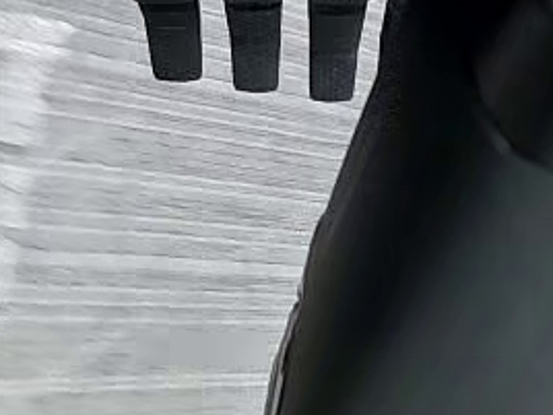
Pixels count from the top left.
What is the distance between the camera and the spot at (506,238), in centimetres? Just the number.
Answer: 5.4
What is the distance between the camera and the spot at (366,166), in centimetres? Just the number.
Answer: 6.3
Estimate the distance from the camera to the spot at (34,48). Use centimetres. Just the number.
Answer: 59.8
Find the depth of the spot at (500,374). Use centimetres. Just the number.
Answer: 6.2
Estimate how far from the lens the spot at (48,87) is. Use centimetres. Just the number.
Answer: 60.1
